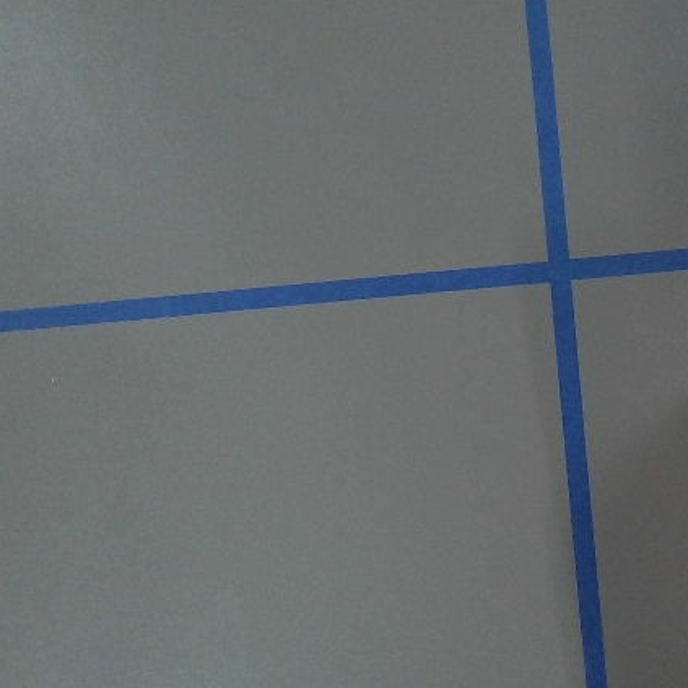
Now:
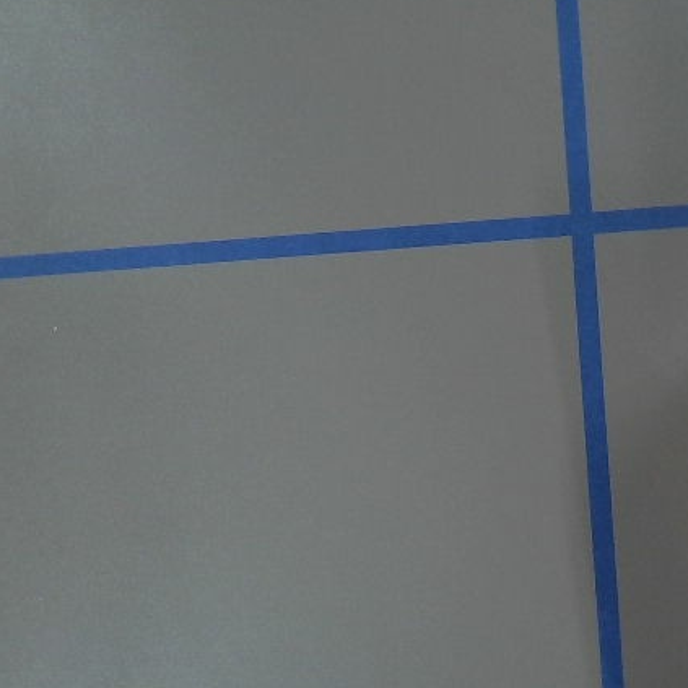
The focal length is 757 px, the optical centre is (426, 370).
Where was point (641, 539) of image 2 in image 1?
[624, 575]
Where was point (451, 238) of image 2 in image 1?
[434, 286]
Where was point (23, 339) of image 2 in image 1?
[22, 389]
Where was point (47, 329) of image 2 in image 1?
[46, 380]
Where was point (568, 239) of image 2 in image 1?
[546, 286]
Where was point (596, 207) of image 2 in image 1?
[573, 254]
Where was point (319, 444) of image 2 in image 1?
[310, 487]
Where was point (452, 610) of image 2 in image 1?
[442, 648]
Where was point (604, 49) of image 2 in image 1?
[577, 103]
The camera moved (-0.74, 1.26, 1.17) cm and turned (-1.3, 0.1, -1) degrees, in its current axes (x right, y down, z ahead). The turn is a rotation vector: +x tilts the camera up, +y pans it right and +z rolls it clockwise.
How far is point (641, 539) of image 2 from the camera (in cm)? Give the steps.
Match in image 1: (624, 575)
Lens distortion: small
Corrected for the turn = (624, 575) rotated by (1.3, -0.1, 1) degrees = (618, 560)
Parallax in x = 618 − 641 = -23 px
Pixels from centre = 618 − 426 = 192 px
Depth = (focal length × move right − pixels from centre × move ahead) / parallax = (757 × (-0.74) − 192 × 1.17) / (-23) = (-560.18 − 224.64) / (-23) = -784.82 / (-23) = 34.1 cm
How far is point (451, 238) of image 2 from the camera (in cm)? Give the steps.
Match in image 1: (434, 286)
Lens distortion: small
Corrected for the turn = (434, 286) rotated by (1.3, -0.1, 1) degrees = (434, 269)
Parallax in y = 269 − 238 = 31 px
Pixels from centre = 269 − 370 = -101 px
Depth = (focal length × move down − pixels from centre × move ahead) / parallax = (757 × 1.26 − (-101) × 1.17) / 31 = (953.82 − (-118.17)) / 31 = 1071.99 / 31 = 34.6 cm
